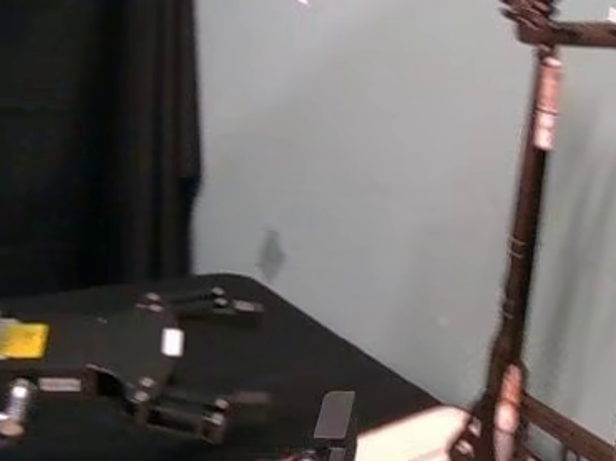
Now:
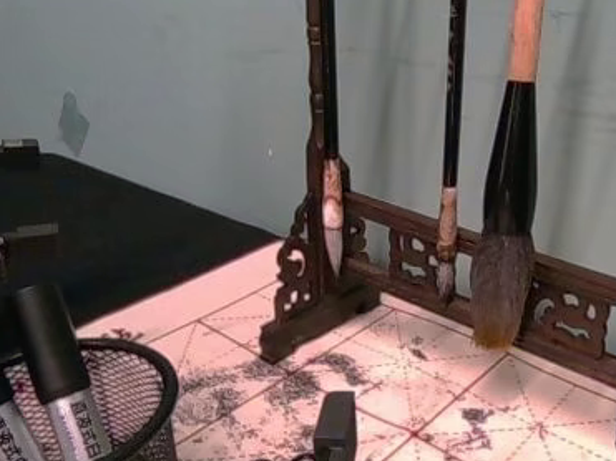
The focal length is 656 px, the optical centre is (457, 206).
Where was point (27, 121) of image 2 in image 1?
[233, 246]
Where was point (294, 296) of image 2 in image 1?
out of view
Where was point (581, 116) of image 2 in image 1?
out of view
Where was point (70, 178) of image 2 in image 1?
[262, 306]
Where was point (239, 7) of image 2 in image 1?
[440, 186]
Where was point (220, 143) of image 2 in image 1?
[399, 301]
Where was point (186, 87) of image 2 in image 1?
[378, 245]
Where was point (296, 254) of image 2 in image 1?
[465, 446]
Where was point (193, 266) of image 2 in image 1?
[360, 422]
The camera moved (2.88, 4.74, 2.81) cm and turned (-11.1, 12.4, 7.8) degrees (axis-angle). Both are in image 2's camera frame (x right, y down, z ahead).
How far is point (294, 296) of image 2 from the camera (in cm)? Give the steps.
In image 1: out of view, so can't triangulate
Depth ≈ 44.9 cm
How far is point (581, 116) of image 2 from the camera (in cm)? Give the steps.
In image 1: out of view, so can't triangulate
Depth ≈ 42.2 cm
